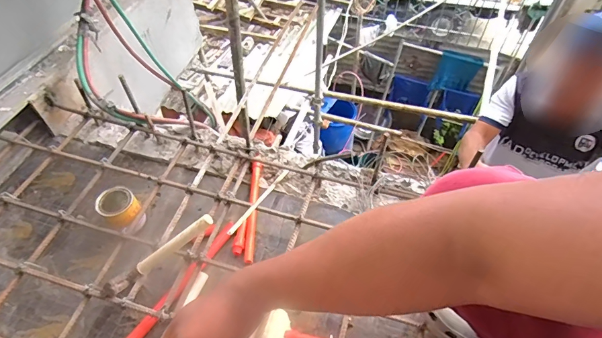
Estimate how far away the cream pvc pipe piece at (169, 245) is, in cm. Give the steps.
Endpoints: (138, 272), (211, 217)
True size: about 19.5 cm
Size in pixels = sqrt((211 - 138)^2 + (272 - 217)^2) = 91 px
Focal length: about 380 px
Distance from the camera = focal length * true size / size in pixels = 380 * 19.5 / 91 = 81.4 cm
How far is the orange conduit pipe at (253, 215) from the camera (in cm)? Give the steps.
Endpoints: (257, 161), (248, 264)
True size: about 26.9 cm
Size in pixels = sqrt((257 - 248)^2 + (264 - 161)^2) = 103 px
Distance from the camera = focal length * true size / size in pixels = 380 * 26.9 / 103 = 99.2 cm
